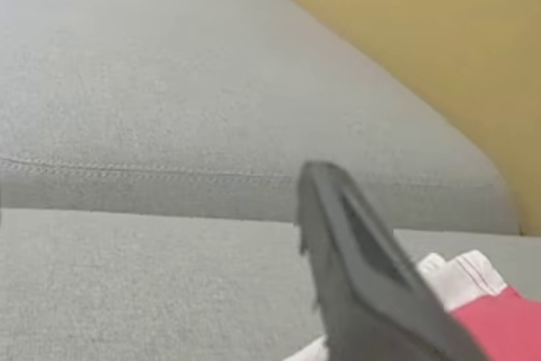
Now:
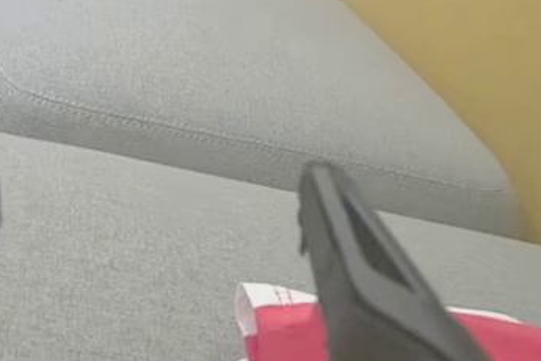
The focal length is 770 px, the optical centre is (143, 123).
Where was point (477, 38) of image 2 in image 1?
[446, 32]
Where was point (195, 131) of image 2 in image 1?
[176, 172]
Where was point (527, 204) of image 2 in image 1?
[521, 192]
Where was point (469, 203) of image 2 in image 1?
[462, 201]
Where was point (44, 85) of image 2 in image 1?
[18, 149]
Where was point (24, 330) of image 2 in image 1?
out of view
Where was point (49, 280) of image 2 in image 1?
out of view
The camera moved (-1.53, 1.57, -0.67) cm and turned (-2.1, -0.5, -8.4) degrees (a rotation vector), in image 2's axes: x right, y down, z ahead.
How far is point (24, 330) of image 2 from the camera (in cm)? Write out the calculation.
In image 1: out of view, so can't triangulate
Estimated depth ≈ 31.8 cm
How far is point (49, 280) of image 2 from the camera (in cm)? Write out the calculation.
In image 1: out of view, so can't triangulate
Estimated depth ≈ 35.4 cm
